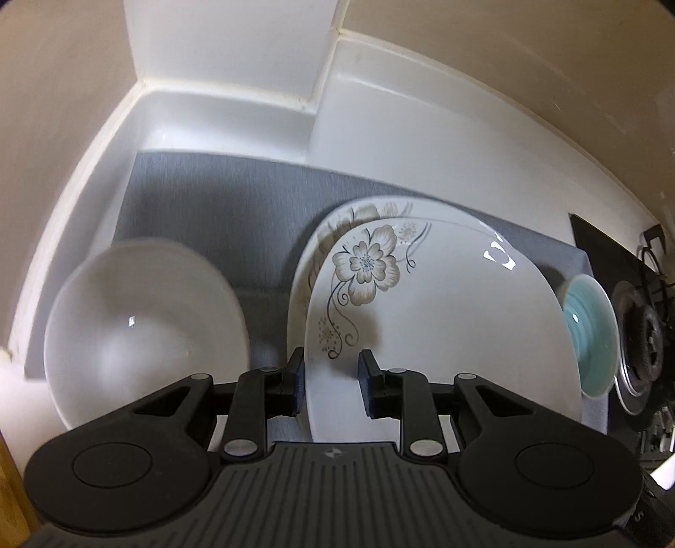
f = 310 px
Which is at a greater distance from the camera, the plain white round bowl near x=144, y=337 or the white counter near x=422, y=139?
white counter
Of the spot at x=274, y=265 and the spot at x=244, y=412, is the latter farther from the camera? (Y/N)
N
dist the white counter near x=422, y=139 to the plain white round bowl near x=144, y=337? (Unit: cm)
31
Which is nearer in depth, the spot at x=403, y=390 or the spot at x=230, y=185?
spot at x=403, y=390
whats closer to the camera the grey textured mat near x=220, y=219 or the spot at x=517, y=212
grey textured mat near x=220, y=219
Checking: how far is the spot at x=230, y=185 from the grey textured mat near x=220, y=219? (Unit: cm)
3
